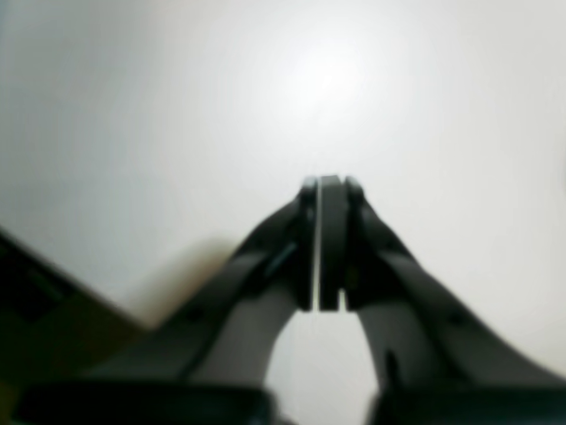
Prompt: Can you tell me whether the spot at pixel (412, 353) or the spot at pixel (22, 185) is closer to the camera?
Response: The spot at pixel (412, 353)

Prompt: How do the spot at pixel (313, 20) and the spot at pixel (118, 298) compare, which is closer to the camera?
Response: The spot at pixel (118, 298)

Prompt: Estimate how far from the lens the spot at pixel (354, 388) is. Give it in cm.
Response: 17.2 centimetres

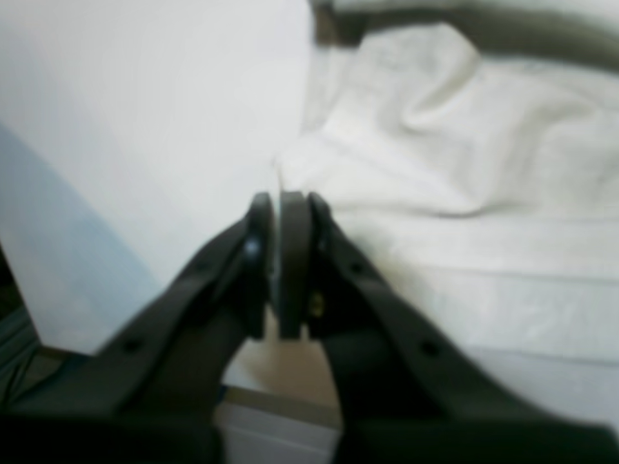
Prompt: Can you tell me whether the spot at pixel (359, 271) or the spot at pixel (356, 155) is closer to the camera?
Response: The spot at pixel (359, 271)

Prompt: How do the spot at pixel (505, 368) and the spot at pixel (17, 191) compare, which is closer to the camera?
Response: The spot at pixel (505, 368)

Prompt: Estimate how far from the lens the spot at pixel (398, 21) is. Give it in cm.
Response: 12.6 centimetres

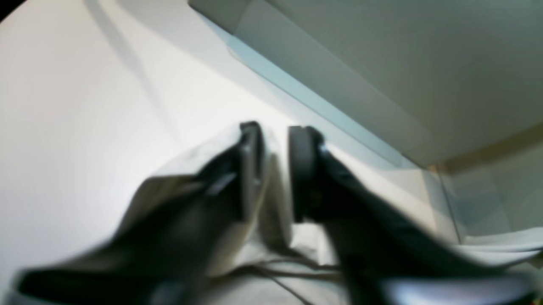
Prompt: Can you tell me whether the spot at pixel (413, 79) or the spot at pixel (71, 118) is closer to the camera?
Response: The spot at pixel (71, 118)

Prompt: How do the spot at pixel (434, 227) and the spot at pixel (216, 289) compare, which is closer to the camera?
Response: The spot at pixel (216, 289)

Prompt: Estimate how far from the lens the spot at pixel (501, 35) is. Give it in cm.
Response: 38.0 centimetres

